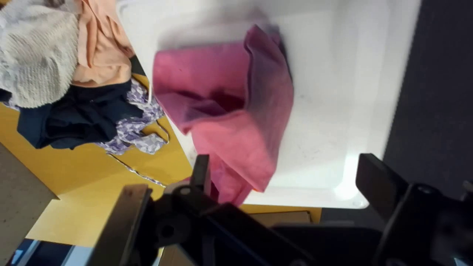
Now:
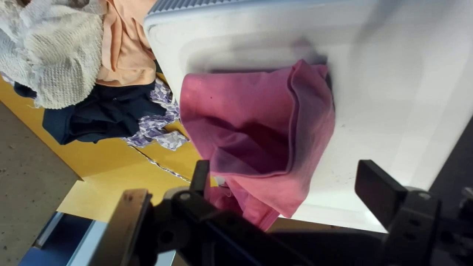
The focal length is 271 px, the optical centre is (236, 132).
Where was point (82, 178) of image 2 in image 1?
[57, 197]
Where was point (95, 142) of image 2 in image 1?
[72, 148]
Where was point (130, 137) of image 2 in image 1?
[108, 142]
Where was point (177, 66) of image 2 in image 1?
[149, 46]
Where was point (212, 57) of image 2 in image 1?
[180, 35]
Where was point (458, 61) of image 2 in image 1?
[384, 22]
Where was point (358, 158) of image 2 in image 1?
[320, 129]
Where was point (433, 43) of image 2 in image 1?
[362, 7]
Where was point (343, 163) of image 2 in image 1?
[307, 136]
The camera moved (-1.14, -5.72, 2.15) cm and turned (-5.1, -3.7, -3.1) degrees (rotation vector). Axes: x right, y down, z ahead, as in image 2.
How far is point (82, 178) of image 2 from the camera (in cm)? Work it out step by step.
In image 1: (57, 197)
Lens distortion: small
With the camera's turn undone = (57, 197) rotated by (5.1, 3.7, 3.1) degrees = (81, 161)
Shift in y = 161 - 178 = -17 px
Pixels from centre = 161 - 132 = 29 px
Depth = (focal length * move down - pixels from centre * move ahead) / shift = (271 * (-5.72) - 29 * 2.15) / (-17) = (-1550.12 - 62.35) / (-17) = -1612.47 / (-17) = 94.9 cm
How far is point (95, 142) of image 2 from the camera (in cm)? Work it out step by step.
In image 1: (72, 148)
Lens distortion: small
With the camera's turn undone = (72, 148) rotated by (5.1, 3.7, 3.1) degrees = (95, 116)
Shift in y = 116 - 142 = -26 px
Pixels from centre = 116 - 132 = -16 px
Depth = (focal length * move down - pixels from centre * move ahead) / shift = (271 * (-5.72) - (-16) * 2.15) / (-26) = (-1550.12 - (-34.4)) / (-26) = -1515.72 / (-26) = 58.3 cm
